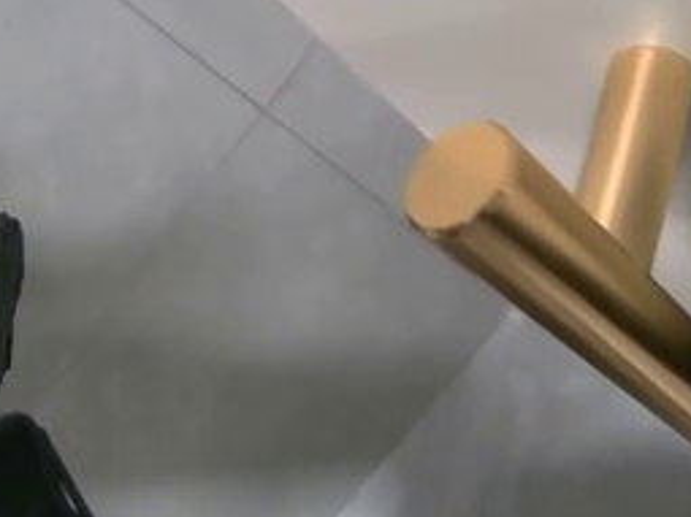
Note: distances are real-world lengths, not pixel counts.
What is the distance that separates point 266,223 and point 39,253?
182 millimetres

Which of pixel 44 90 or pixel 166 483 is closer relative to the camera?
pixel 44 90

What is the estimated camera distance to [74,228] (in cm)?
65.5

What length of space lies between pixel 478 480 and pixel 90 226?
47.1cm

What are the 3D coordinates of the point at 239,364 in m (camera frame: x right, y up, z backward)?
(-0.098, -0.096, -0.804)

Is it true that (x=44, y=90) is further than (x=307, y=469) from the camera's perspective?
No

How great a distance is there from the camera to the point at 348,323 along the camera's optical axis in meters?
0.828

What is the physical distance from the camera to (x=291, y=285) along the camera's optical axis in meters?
0.777

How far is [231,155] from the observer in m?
0.673

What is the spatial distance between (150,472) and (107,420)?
87mm

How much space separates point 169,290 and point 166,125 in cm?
15.3

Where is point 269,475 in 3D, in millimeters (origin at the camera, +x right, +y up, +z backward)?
(-79, -222, -903)

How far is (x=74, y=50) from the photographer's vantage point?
57.8cm

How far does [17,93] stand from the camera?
1.898 ft

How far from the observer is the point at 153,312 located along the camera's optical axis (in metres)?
0.730

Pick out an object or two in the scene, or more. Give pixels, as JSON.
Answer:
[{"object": "handle", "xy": [608, 296]}]

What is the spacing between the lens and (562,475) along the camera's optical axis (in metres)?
0.837
